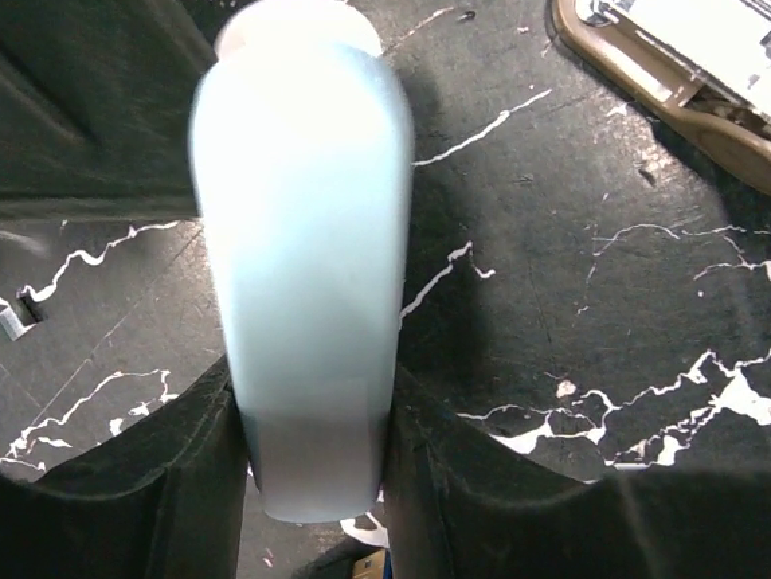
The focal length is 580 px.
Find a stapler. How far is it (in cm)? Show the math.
Pixel: (302, 276)
Endpoints: (208, 259), (406, 259)
Size in pixels = 406 − 208 = 198 px
Real size ≈ 2.9 cm
Depth = focal length × real size ÷ size in pixels = 580 × 2.9 ÷ 198 = 8.5 cm
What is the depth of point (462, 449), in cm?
8.4
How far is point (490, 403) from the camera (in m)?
0.150
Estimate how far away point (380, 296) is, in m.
0.089
